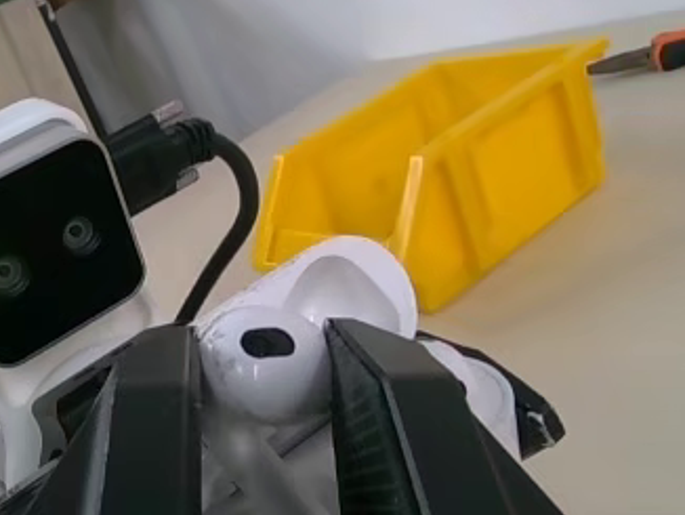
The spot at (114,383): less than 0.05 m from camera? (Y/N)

N

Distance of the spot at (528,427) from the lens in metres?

about 0.147 m

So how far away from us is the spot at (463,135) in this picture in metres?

about 0.395 m

